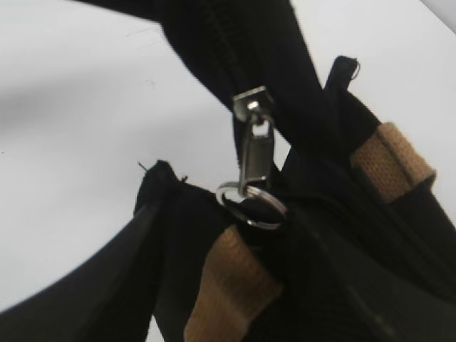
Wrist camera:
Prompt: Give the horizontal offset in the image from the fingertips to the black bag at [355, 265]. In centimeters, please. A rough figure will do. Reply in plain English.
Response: Around 3 cm to the right.

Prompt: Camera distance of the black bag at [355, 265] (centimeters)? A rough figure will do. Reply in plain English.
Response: 8 cm from the camera.

